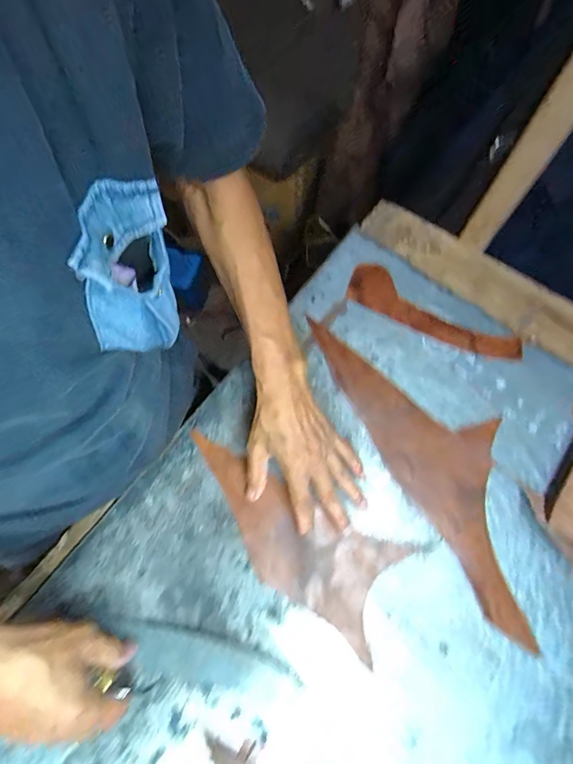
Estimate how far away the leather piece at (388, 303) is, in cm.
48.6
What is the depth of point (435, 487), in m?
0.433
